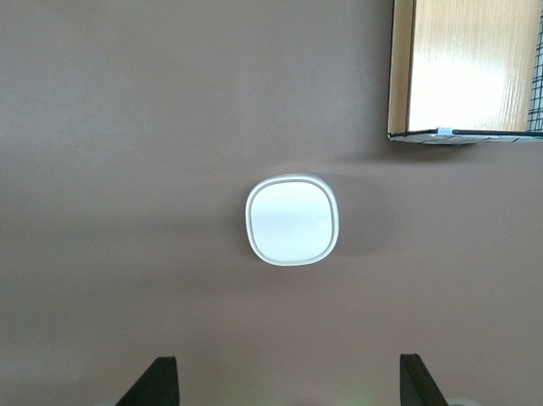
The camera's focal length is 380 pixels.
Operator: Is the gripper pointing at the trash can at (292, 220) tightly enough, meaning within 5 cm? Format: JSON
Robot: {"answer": true}
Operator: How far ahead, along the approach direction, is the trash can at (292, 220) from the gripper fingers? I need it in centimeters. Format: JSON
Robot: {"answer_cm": 38.9}
